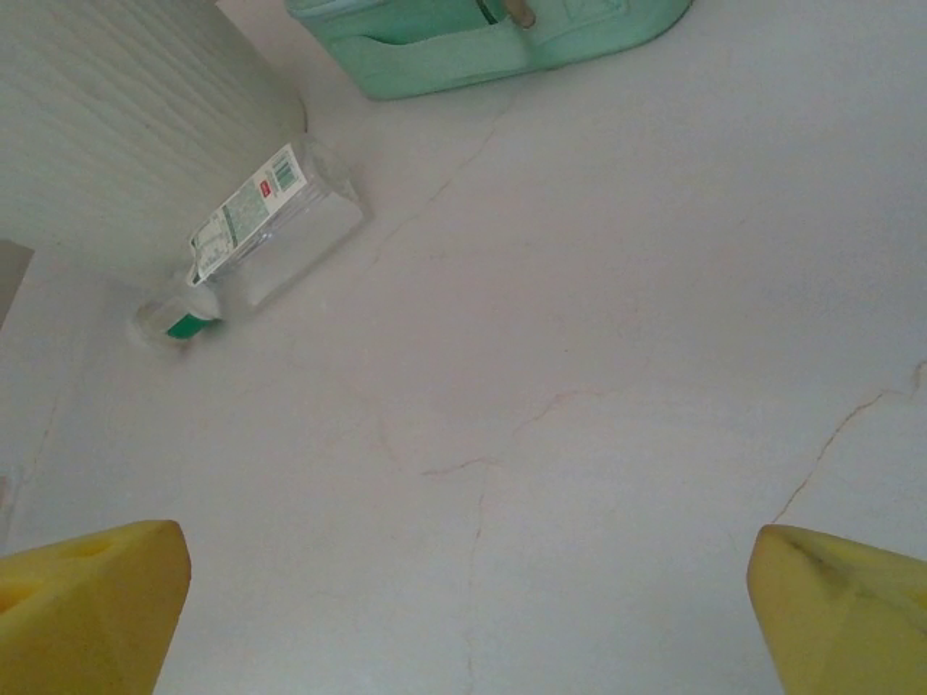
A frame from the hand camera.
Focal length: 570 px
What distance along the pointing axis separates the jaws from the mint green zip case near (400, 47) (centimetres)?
About 32 cm
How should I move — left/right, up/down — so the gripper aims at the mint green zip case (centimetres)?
Left 4 cm, up 8 cm
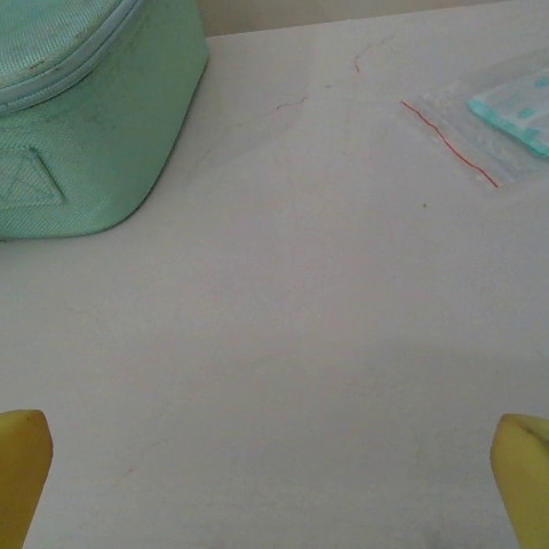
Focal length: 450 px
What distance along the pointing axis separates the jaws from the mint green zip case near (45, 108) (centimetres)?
About 13 cm
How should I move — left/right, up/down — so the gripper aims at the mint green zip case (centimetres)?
Left 10 cm, up 5 cm
